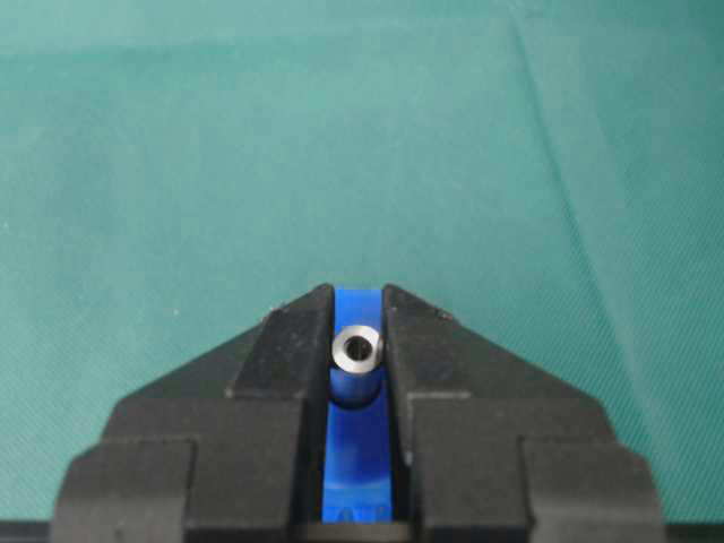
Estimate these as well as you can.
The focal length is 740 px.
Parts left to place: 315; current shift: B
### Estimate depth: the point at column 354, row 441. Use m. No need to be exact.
0.16 m or so.

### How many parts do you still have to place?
I still have 315 parts to place.

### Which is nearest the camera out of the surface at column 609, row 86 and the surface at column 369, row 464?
The surface at column 369, row 464 is nearer.

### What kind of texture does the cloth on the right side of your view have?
The cloth has a fine, diagonal ribbed weave.

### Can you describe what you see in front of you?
I see two dark gripper fingers close together at the bottom of my view, with a small, round, silvery piece with a dark hole in its end between them. Something bright blue shows in the gap behind it. Beyond that is a green cloth with a few creases in it.

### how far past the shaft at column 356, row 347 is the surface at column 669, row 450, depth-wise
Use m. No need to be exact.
It's 0.06 m deeper.

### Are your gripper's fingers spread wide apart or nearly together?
My gripper's fingers are nearly together, with just a narrow gap between them.

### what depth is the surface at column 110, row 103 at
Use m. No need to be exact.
It's roughly 0.26 m from the lens.

